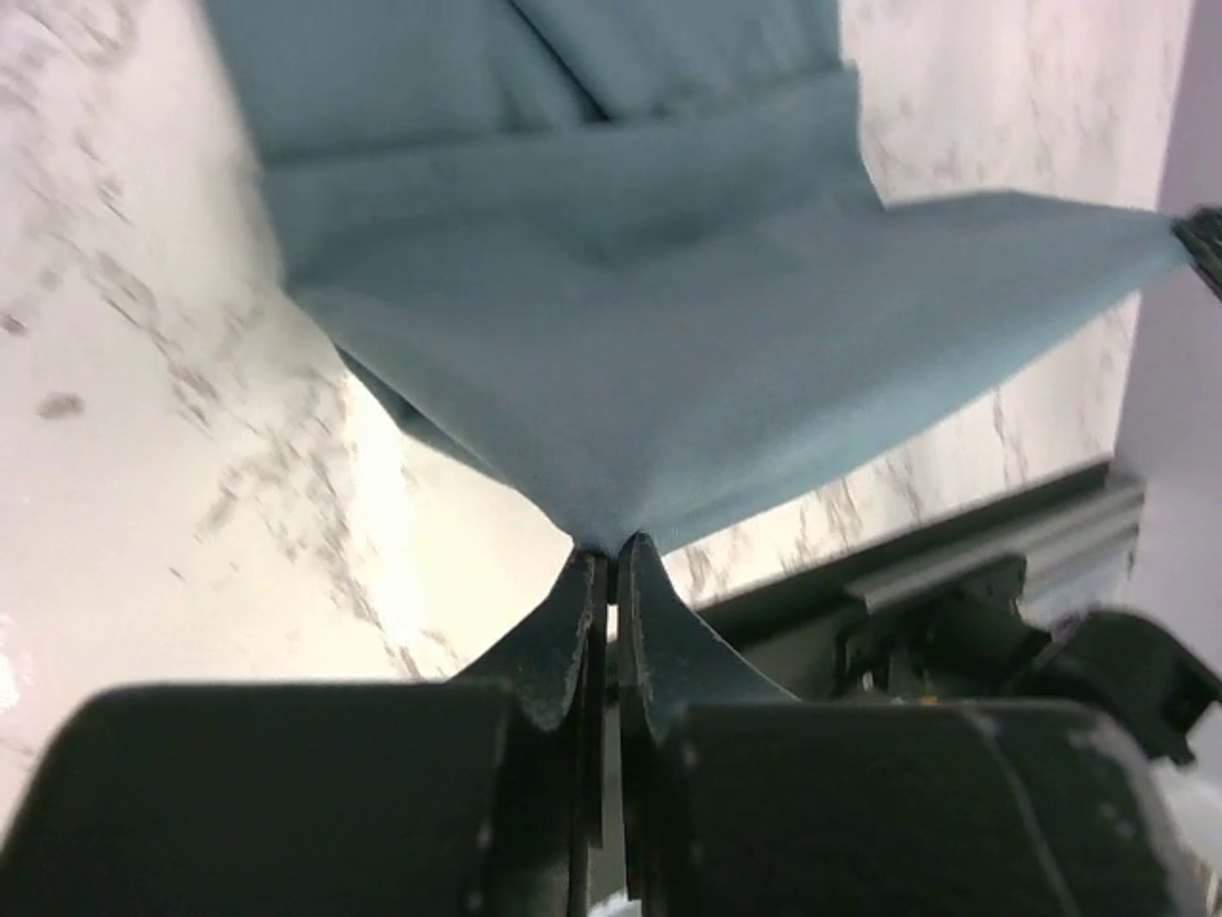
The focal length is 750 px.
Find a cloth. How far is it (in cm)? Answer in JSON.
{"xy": [587, 230], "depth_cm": 28.0}
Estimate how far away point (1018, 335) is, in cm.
23.3
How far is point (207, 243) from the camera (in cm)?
22.7
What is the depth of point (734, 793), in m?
0.031
